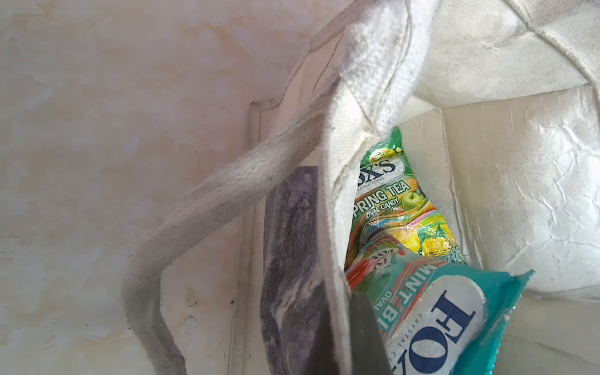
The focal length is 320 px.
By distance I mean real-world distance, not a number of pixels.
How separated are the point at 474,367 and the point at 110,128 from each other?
33.7 centimetres

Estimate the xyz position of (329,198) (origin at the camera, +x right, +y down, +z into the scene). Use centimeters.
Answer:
(0.8, 0.2, 8.8)

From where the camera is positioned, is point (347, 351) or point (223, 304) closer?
point (347, 351)

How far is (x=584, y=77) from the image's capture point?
0.582 feet

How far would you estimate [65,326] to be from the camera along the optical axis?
287mm

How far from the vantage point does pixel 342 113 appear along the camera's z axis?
89 millimetres

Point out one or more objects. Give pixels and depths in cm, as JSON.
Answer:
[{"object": "cream grocery bag", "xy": [525, 60], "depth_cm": 17.9}, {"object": "green packet", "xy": [396, 204], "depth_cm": 30.3}, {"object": "teal packet", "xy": [441, 337], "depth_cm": 16.5}]

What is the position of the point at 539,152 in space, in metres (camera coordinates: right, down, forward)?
(0.186, -0.024, 0.226)

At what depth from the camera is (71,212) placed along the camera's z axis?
303 millimetres

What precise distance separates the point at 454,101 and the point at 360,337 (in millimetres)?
250

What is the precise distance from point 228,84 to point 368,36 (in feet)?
1.020

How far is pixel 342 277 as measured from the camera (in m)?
0.089

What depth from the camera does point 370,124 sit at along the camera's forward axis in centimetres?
9.6

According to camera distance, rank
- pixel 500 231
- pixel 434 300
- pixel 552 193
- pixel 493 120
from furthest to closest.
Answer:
pixel 500 231 → pixel 493 120 → pixel 552 193 → pixel 434 300

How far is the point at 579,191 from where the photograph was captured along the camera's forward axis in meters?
0.217

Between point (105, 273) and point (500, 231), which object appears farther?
point (105, 273)

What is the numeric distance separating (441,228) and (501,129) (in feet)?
0.349

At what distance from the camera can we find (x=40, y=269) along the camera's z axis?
289 millimetres
